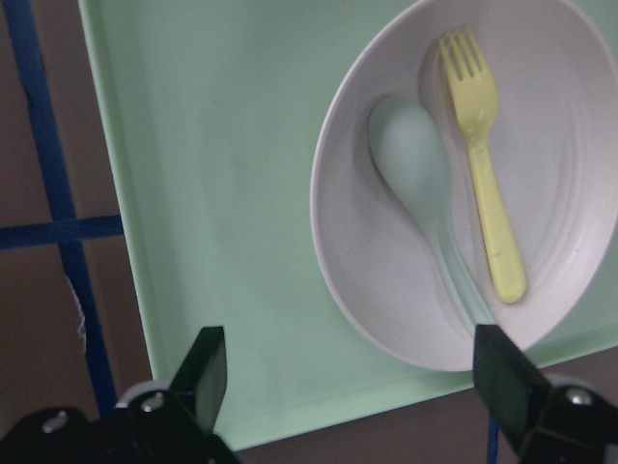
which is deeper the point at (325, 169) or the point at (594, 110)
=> the point at (594, 110)
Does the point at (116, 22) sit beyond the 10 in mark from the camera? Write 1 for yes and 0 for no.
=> 0
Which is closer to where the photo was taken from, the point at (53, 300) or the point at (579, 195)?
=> the point at (53, 300)
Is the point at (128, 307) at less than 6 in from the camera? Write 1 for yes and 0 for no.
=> 0
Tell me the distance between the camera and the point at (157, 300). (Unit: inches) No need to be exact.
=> 8 in
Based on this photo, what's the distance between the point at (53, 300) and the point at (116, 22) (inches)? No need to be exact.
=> 5 in
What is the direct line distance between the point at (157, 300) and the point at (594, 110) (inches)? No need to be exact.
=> 10 in
